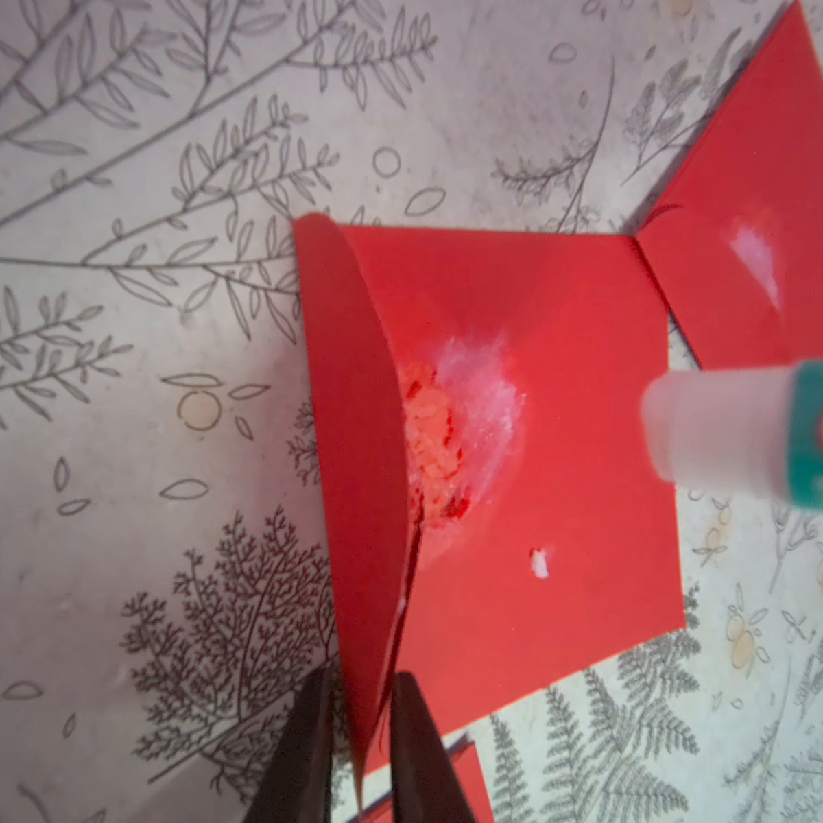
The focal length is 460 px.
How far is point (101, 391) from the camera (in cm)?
7.8
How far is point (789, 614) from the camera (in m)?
0.167
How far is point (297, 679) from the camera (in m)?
0.094
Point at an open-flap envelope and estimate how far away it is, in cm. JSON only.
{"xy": [487, 344], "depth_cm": 10.6}
